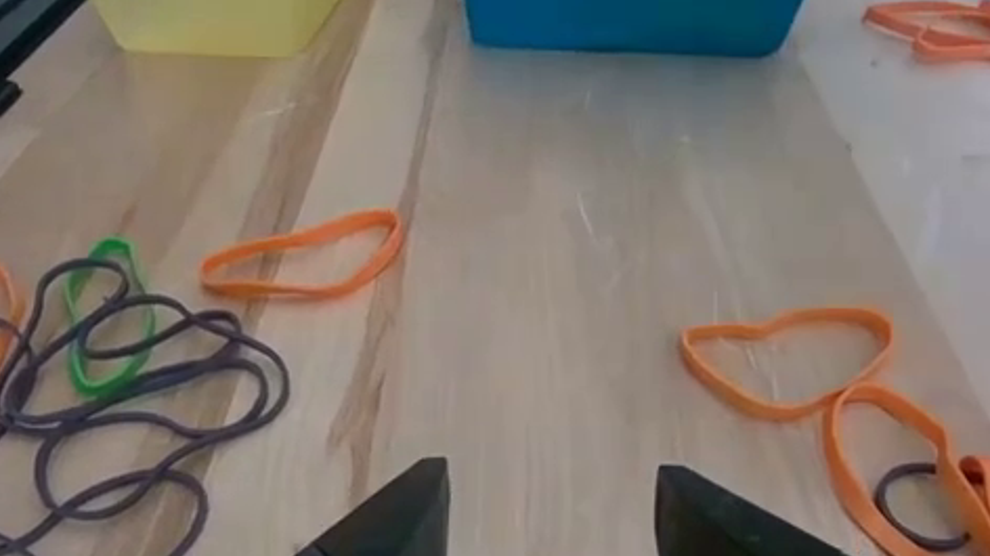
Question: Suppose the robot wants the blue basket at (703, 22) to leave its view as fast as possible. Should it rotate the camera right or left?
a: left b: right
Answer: a

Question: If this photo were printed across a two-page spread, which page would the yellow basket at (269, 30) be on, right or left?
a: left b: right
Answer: a

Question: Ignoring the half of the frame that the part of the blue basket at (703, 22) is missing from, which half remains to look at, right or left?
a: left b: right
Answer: b

